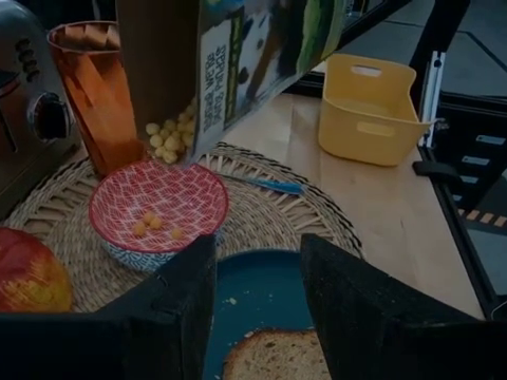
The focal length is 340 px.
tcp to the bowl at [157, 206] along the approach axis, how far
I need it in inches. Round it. 8 inches
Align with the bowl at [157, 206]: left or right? left
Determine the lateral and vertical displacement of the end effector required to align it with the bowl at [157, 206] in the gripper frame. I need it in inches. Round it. left: 3 inches / down: 3 inches
